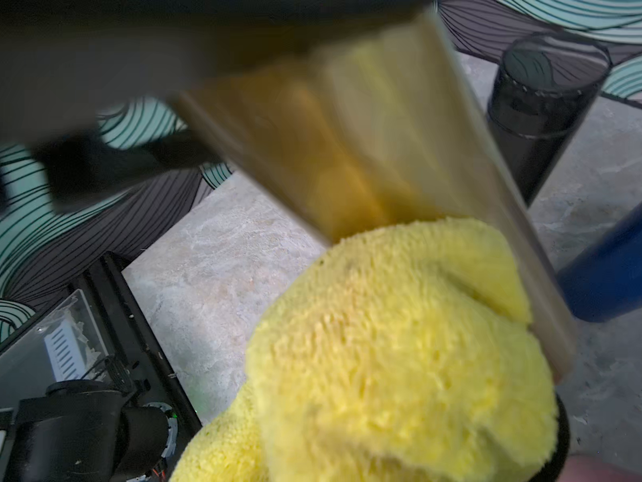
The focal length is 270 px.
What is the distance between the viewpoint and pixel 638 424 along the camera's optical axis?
222 mm

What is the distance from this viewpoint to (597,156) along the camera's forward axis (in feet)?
1.122

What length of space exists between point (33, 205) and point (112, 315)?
0.178 m

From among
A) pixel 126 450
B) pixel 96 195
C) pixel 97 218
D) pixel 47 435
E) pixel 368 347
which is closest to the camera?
pixel 368 347

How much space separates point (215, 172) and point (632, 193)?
0.676 meters

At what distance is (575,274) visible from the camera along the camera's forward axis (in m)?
0.252

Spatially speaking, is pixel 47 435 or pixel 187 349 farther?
pixel 187 349

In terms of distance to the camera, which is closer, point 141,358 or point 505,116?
point 505,116

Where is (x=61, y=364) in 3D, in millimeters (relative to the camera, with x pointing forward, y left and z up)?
(444, 375, -168)

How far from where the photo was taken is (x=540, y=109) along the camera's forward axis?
0.157 meters

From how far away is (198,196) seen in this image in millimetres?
579

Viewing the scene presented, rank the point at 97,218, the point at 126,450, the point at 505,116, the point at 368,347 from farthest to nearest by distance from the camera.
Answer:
the point at 97,218
the point at 126,450
the point at 505,116
the point at 368,347

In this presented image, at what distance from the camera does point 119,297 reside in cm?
47.1

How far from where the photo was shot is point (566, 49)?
154 mm

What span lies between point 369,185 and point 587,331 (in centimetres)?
35.7

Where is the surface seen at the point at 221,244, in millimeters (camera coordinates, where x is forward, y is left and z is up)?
(466, 160, -4)

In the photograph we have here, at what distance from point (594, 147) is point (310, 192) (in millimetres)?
504

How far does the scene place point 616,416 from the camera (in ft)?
0.751

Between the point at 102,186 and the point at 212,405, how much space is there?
1.117 feet

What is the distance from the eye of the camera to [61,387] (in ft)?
0.868

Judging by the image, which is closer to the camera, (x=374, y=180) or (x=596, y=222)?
(x=374, y=180)

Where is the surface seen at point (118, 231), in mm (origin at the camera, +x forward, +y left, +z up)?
(524, 354, 15)

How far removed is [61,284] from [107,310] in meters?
0.123
